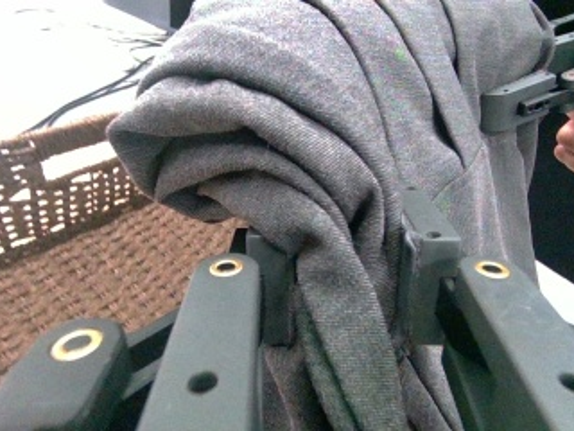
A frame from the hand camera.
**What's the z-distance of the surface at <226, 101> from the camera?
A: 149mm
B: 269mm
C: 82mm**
C: 82mm

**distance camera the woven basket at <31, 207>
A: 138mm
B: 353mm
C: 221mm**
B: 353mm

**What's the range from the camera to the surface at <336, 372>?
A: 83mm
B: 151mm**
A: 83mm

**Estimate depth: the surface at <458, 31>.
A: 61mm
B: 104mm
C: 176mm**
C: 176mm

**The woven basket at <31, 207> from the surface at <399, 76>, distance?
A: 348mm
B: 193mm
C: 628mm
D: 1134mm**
A: 348mm

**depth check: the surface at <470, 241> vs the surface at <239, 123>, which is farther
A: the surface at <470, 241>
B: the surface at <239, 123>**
A: the surface at <470, 241>

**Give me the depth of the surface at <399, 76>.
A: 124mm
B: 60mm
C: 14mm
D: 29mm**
A: 124mm

